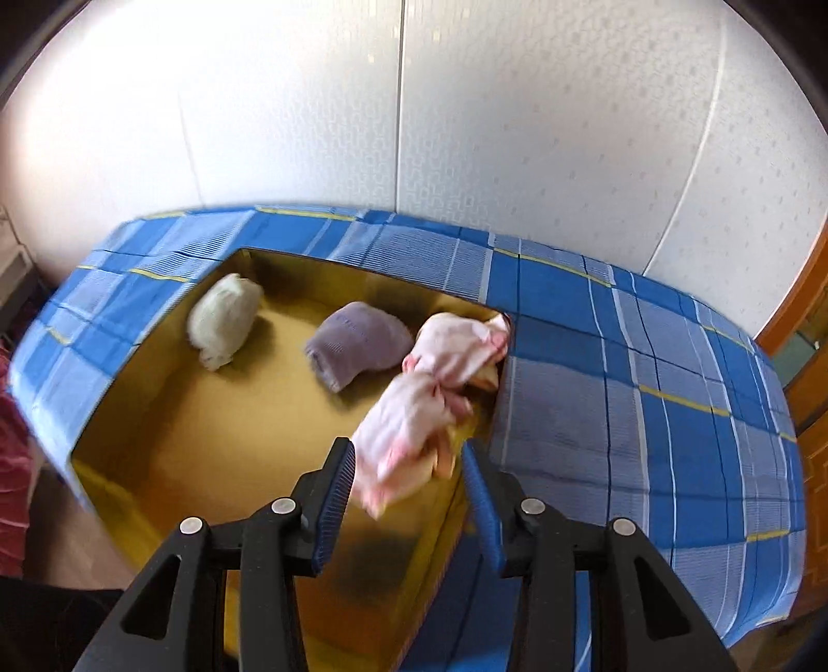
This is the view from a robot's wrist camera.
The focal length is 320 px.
- how far the purple roll near (357, 340) from the checked bedspread near (646, 372)
Measure in centimetres. No need to be exact.
- 29 centimeters
- How far should the jaws open to grab the purple roll near (357, 340)? Measure in centimetres. No need to be exact.
- Around 5 centimeters across.
- How far from the camera would you say the checked bedspread near (646, 372) is? Measure in centimetres. No need to be exact.
- It's about 27 centimeters away.
